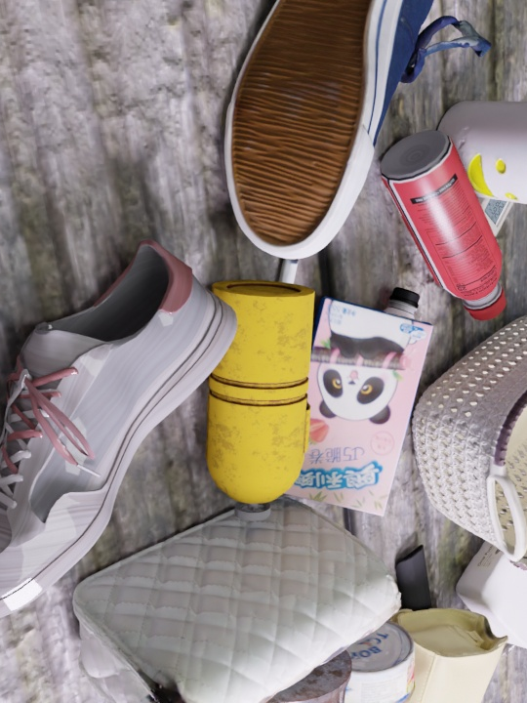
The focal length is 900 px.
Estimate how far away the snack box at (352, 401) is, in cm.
68.9
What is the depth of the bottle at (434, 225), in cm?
74.6
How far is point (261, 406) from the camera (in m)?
0.589
